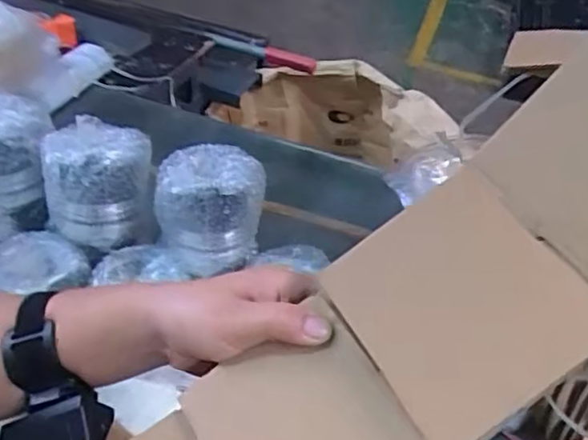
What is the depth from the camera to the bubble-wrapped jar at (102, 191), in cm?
78.2
